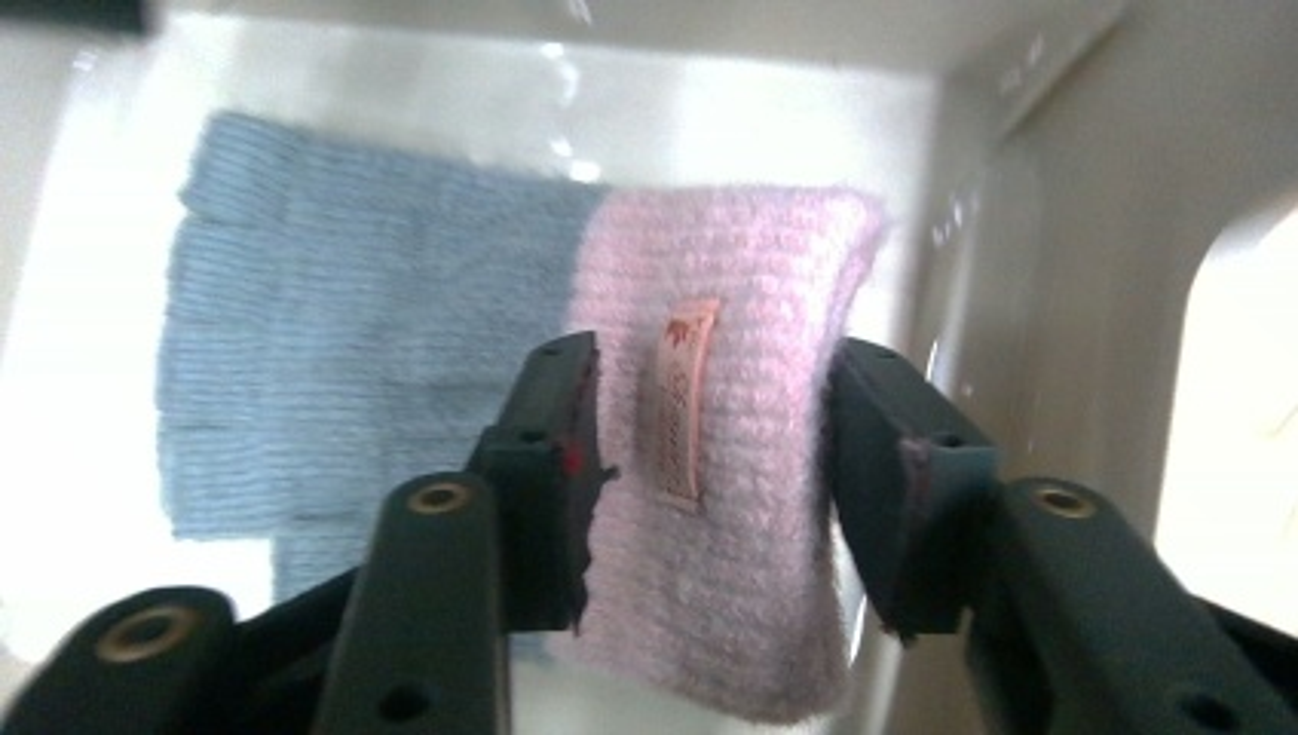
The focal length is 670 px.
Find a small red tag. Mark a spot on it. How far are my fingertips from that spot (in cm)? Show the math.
Where the fingertips would meet: pixel (705, 412), depth ~ 11.4 cm
Small red tag: pixel (684, 344), depth ~ 9.7 cm
Forward = object depth - fingertip depth = 9.7 - 11.4 = -1.7 cm
Right of the fingertips ~ -0.4 cm
Down from the fingertips ~ -1.1 cm
Straight-line distance = sqrt(forward**2 + right**2 + down**2) = sqrt((-1.7)**2 + (-0.4)**2 + (-1.1)**2) = 2.1 cm
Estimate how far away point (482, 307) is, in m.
0.13
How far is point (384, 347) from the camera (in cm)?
13.3
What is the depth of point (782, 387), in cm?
9.0
